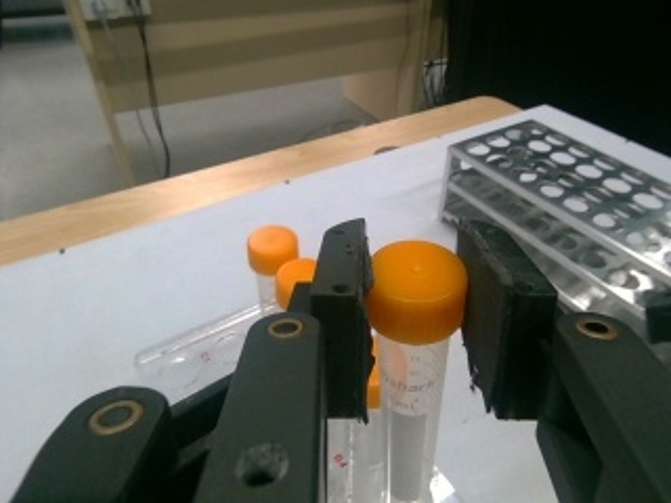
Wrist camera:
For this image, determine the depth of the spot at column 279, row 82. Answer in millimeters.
Roughly 1585mm from the viewpoint.
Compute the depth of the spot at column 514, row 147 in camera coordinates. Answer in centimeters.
Close to 35.4cm.
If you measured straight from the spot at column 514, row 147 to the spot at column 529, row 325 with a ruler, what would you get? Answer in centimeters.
About 31.5cm apart.
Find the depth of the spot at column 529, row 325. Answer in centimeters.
Roughly 7.5cm.
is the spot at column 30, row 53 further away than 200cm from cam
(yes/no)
yes
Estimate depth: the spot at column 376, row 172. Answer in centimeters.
That's 46.5cm.
